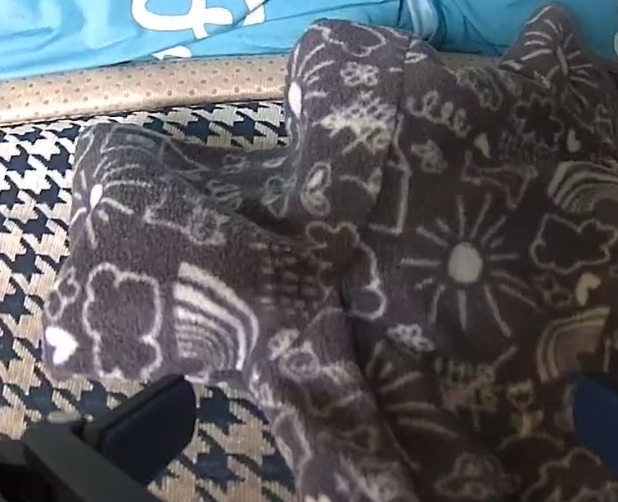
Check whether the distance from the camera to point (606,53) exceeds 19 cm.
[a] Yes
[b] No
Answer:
[a]
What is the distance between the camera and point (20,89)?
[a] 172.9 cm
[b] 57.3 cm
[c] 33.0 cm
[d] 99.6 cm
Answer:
[c]
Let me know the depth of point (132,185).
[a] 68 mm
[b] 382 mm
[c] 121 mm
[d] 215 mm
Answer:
[d]
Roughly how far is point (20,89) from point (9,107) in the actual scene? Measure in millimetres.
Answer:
13 mm
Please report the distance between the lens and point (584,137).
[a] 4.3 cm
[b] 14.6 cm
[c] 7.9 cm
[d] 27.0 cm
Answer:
[d]
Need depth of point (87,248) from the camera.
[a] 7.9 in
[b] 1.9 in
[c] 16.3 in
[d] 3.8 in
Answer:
[a]
